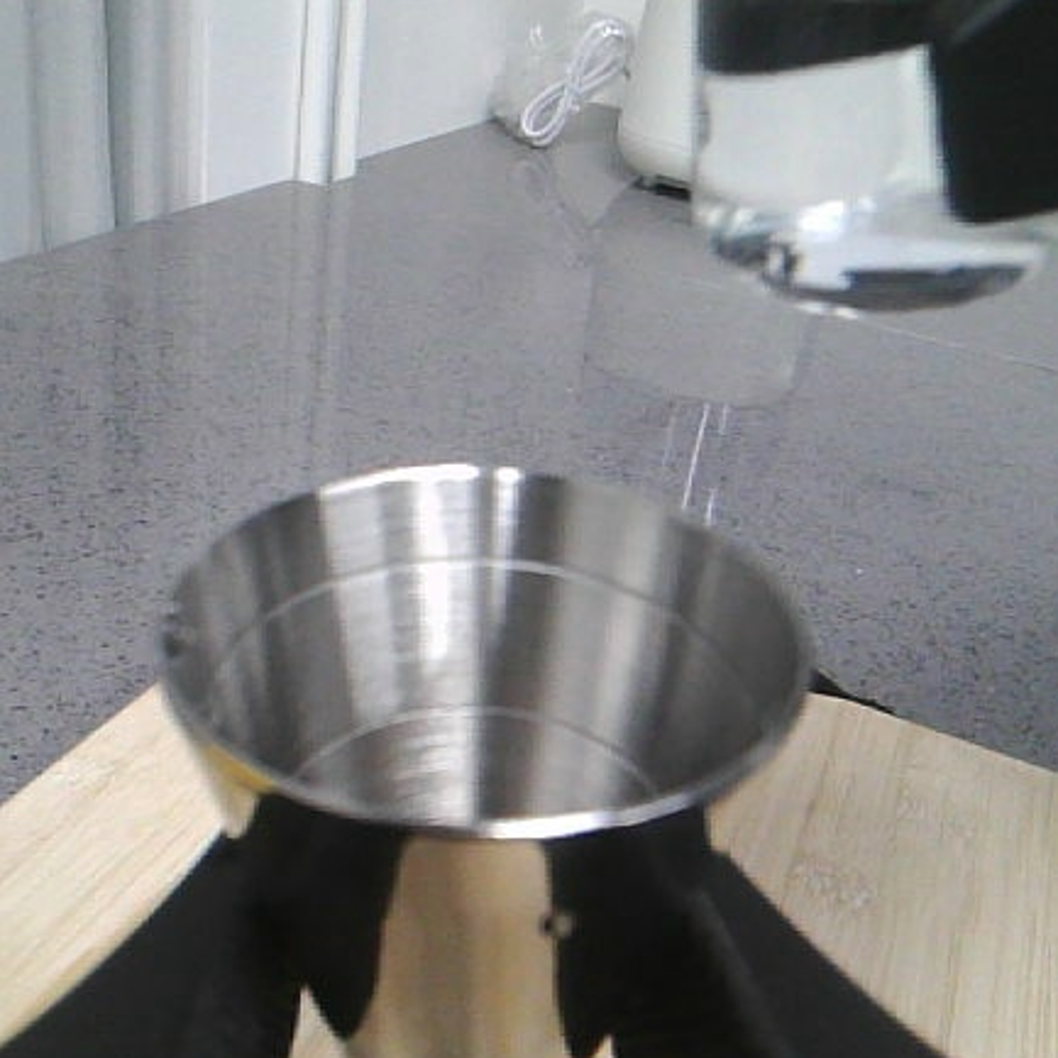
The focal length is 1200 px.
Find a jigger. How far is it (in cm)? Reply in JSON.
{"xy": [470, 692], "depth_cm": 11.3}
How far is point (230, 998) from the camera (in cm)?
9.0
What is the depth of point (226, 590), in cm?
9.6
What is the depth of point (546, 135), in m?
1.149
